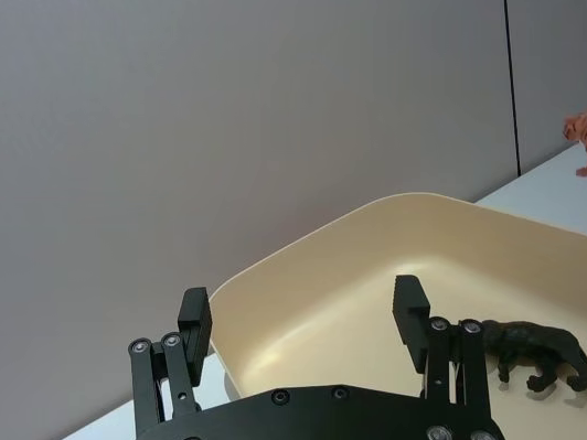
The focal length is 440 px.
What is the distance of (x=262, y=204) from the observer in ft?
1.33

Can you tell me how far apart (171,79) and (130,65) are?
0.105 ft

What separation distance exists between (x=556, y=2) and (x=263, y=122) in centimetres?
41.6

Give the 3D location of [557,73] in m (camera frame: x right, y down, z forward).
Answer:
(0.346, -0.192, 0.569)

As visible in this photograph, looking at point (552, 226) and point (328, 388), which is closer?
point (328, 388)

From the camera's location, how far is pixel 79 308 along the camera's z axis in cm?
34.8

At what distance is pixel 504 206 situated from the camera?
1.709 ft

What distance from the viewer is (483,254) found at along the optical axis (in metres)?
0.38

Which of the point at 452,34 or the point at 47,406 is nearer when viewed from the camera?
the point at 47,406

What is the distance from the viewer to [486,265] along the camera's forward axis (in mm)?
386

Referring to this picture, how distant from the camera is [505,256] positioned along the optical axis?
0.36m

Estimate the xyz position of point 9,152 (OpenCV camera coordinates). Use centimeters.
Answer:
(-19.8, -4.7, 29.3)

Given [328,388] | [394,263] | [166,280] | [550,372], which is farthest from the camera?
[394,263]

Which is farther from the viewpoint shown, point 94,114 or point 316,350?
point 316,350

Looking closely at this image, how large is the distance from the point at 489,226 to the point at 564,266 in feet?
0.21

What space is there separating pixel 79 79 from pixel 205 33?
0.334 ft

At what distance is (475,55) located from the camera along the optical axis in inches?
19.19

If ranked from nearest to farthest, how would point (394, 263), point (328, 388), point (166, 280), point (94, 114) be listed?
point (328, 388) → point (94, 114) → point (166, 280) → point (394, 263)

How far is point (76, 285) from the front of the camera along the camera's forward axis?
34.2cm

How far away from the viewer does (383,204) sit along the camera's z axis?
0.43 meters

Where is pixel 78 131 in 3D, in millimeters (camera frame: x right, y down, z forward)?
(-158, -65, 312)

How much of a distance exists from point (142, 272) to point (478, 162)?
0.41 metres

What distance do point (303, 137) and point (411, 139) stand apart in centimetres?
13.6
